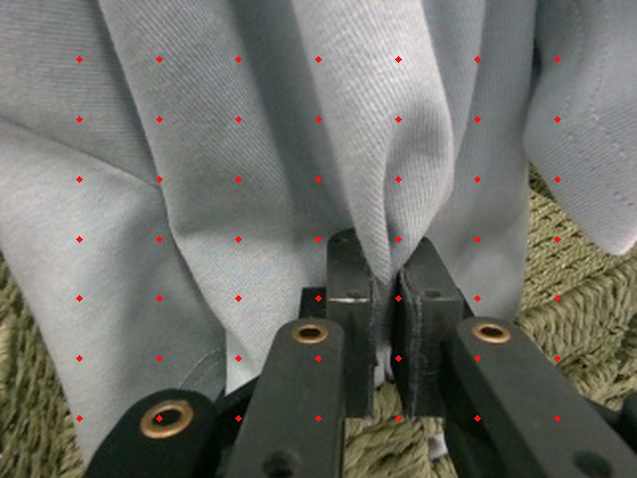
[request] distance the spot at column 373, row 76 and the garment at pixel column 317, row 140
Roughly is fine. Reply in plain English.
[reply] I get 2 cm.
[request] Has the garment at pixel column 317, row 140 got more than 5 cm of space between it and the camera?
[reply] yes
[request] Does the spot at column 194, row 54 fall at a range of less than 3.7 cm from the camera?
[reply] no
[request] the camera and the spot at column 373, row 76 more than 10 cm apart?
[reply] no
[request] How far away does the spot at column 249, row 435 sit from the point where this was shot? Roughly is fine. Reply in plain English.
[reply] About 5 cm.
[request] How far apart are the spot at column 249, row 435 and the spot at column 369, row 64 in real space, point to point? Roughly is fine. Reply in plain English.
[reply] roughly 6 cm
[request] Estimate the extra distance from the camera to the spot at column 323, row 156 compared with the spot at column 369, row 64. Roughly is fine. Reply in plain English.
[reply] That's about 2 cm.
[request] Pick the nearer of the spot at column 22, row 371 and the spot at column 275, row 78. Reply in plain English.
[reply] The closer one is the spot at column 275, row 78.
